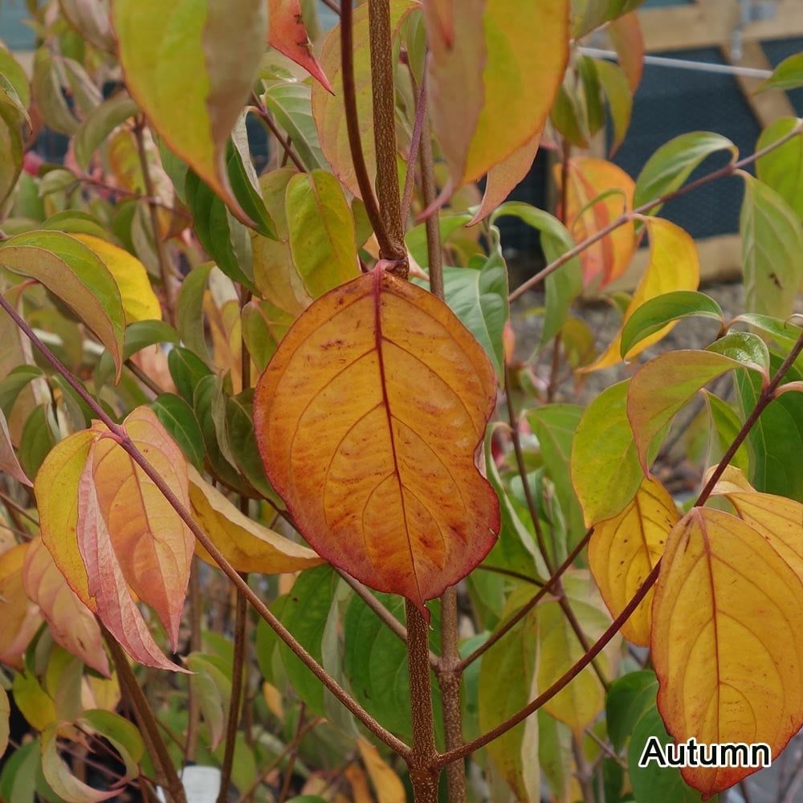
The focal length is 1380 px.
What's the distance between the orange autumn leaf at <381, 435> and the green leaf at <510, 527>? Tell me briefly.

179 mm or so.

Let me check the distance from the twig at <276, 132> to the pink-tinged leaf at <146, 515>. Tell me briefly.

That's roughly 132 mm.

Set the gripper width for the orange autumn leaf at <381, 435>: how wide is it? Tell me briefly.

Approximately 58 mm.

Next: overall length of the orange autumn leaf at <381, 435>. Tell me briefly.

Approximately 82 mm.

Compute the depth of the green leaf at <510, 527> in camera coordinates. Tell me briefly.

I'd say 514 mm.

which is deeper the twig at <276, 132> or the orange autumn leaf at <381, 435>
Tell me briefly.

The twig lies farther out.

